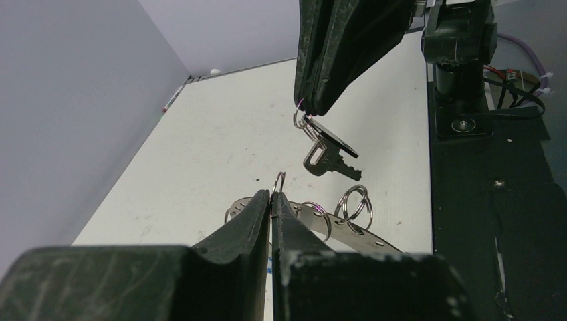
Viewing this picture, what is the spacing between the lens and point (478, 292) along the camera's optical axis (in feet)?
0.963

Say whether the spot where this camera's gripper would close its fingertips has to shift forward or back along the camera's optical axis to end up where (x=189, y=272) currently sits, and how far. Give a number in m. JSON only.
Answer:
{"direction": "back", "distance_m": 0.110}

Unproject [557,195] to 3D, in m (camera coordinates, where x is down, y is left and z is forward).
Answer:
(0.035, -0.310, 0.322)

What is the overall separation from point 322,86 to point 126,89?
32.38 inches

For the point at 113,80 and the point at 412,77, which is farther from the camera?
the point at 113,80

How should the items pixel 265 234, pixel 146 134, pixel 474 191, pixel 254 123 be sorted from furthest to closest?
pixel 146 134
pixel 254 123
pixel 474 191
pixel 265 234

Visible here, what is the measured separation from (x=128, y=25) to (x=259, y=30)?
372 millimetres

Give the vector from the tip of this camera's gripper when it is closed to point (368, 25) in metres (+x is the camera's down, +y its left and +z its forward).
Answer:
(-0.090, -0.051, 0.002)

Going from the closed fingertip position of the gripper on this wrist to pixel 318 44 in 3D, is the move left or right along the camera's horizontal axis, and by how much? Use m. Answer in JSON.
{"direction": "right", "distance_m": 0.024}

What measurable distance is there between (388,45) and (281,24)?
0.685m

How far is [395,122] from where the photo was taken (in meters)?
0.491

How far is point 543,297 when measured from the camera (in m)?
0.272

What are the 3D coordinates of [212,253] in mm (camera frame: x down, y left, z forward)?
(22, 17, 71)

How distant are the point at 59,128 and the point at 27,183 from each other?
0.451ft

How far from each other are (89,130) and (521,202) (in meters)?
0.860

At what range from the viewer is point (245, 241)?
0.275 ft

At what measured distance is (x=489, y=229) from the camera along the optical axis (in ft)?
1.070

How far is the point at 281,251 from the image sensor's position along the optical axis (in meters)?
0.074

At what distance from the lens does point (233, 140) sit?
0.641m

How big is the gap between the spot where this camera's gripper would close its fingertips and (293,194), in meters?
0.330

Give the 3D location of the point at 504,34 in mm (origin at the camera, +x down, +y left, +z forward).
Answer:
(-232, -399, 512)

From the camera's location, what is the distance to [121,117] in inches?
31.16

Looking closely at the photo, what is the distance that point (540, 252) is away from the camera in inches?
11.62

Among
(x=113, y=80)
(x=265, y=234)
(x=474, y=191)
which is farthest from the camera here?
(x=113, y=80)

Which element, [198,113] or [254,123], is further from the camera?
[198,113]

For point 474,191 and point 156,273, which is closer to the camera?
point 156,273

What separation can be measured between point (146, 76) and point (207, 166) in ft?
1.456
